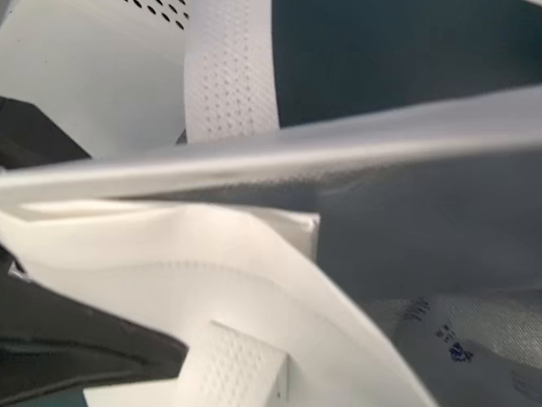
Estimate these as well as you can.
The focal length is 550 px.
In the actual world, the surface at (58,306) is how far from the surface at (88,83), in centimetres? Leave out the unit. 34.9
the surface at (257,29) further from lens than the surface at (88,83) No.
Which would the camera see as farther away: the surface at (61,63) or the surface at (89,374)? surface at (61,63)
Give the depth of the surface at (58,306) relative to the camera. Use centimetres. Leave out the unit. 14.0
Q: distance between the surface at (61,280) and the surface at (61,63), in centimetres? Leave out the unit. 37.6
